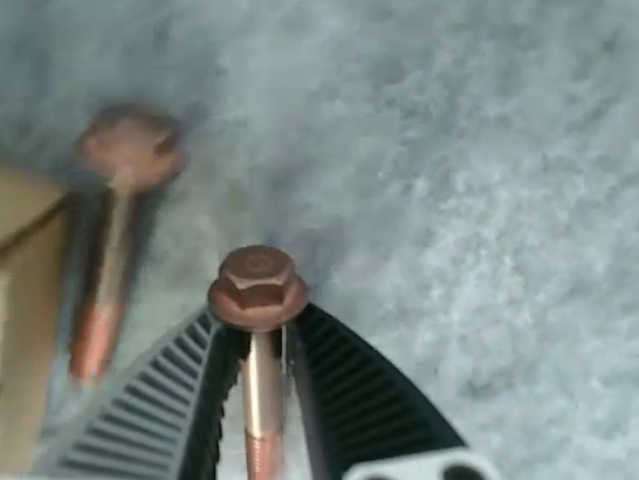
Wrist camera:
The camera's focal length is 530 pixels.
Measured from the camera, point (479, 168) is 12.4 cm away.
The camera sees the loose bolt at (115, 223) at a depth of 12.6 cm.
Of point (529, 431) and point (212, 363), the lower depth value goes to point (212, 363).
